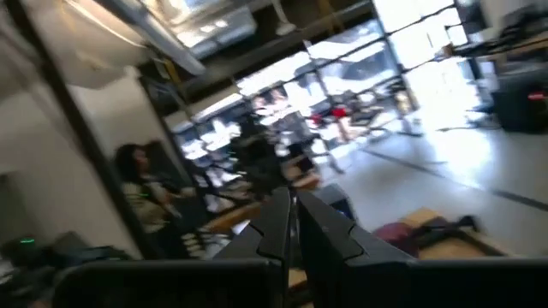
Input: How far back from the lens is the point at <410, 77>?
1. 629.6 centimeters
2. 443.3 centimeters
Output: 2
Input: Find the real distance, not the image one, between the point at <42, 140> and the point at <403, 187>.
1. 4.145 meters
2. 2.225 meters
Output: 1
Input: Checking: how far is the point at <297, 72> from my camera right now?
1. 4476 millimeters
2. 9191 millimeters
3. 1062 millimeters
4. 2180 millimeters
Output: 1
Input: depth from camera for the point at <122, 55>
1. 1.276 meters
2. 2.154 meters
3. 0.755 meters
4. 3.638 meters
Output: 4
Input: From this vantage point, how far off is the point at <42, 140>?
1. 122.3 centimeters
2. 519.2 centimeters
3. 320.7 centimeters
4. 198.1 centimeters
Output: 3
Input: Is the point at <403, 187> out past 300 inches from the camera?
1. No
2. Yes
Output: 1
